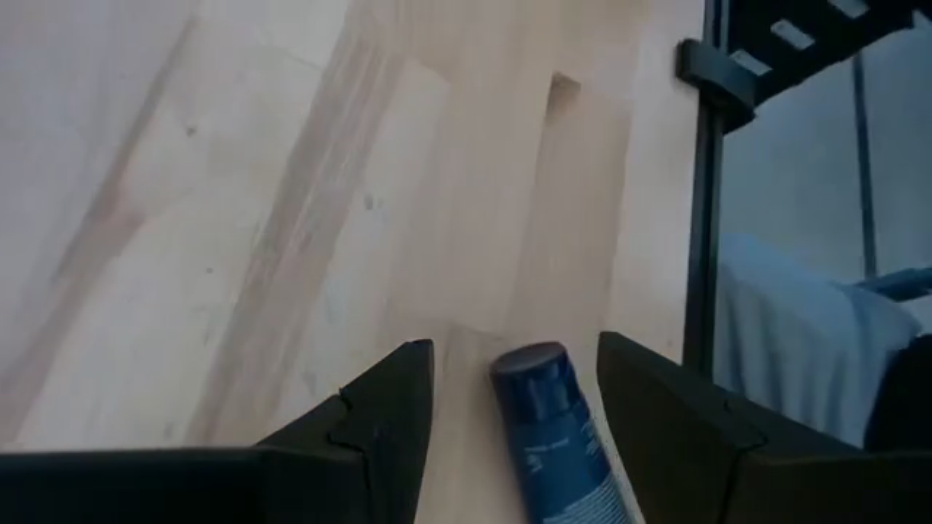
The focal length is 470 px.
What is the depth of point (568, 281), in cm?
19.8
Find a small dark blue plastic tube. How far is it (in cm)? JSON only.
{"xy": [549, 434], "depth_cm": 15.3}
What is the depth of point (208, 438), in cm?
13.6
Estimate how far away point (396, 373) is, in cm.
8.3
